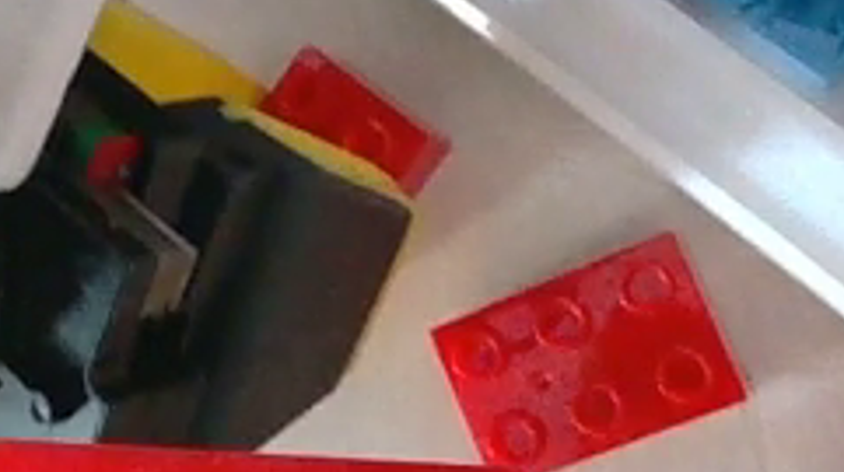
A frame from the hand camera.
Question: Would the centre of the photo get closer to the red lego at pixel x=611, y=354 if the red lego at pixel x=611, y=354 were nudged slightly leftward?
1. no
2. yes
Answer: 2

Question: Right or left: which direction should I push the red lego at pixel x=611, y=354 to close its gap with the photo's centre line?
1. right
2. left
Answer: 2

